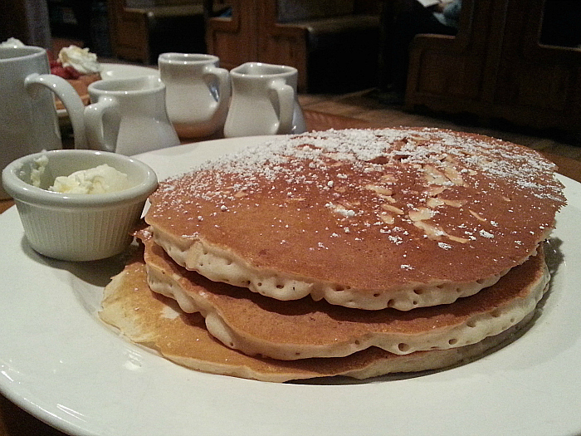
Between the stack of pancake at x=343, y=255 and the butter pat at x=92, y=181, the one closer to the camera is the stack of pancake.
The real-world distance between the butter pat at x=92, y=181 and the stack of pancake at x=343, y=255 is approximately 12.2 cm.
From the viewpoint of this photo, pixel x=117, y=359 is 26.9 cm away.
